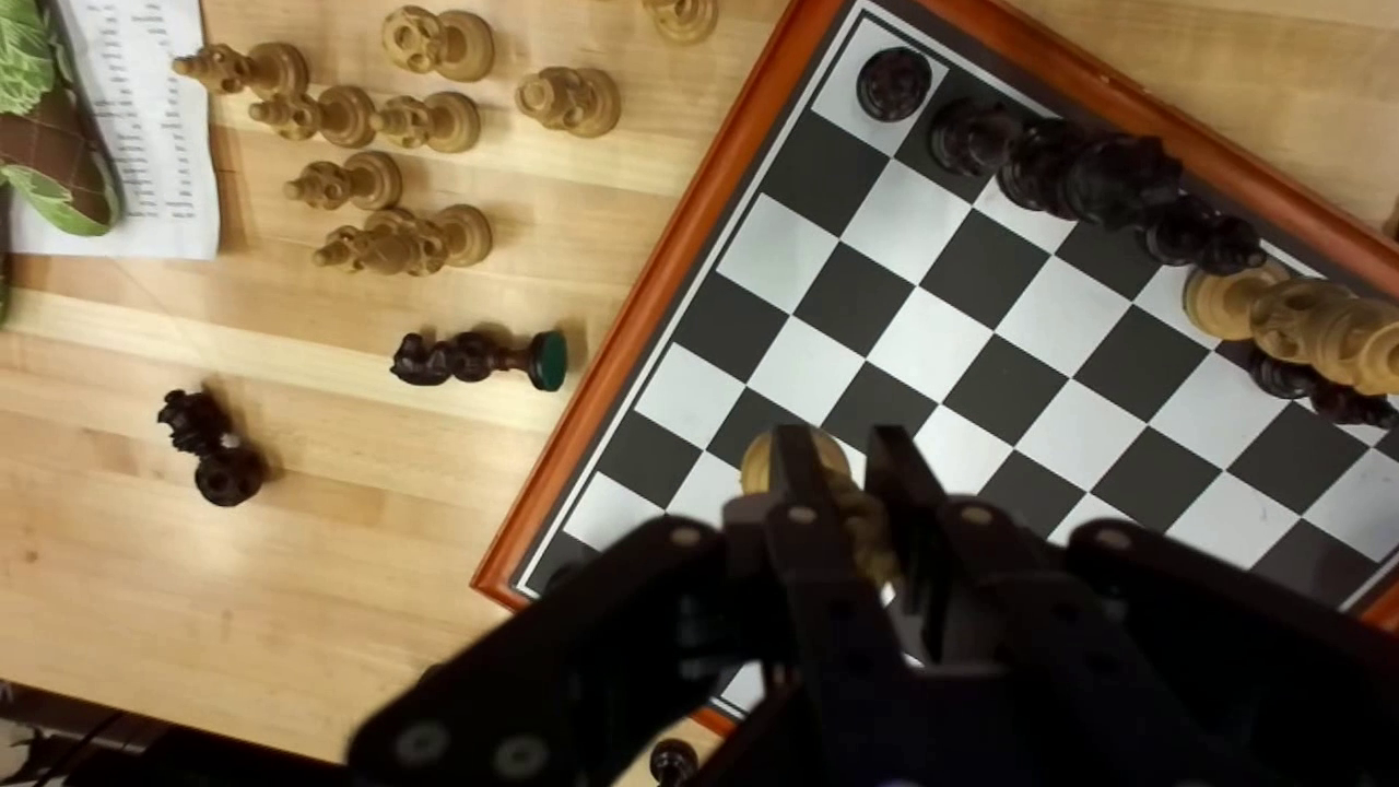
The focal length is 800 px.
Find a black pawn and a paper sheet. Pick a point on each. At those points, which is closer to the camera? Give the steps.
Black pawn: at (896, 74), depth ≈ 31.6 cm
Paper sheet: at (128, 34), depth ≈ 39.1 cm
Compare the depths: 31.6 < 39.1
Answer: black pawn
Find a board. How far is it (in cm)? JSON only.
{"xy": [857, 298], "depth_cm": 35.4}
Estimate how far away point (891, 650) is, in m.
0.089
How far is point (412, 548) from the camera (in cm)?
45.7
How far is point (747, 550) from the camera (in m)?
0.125
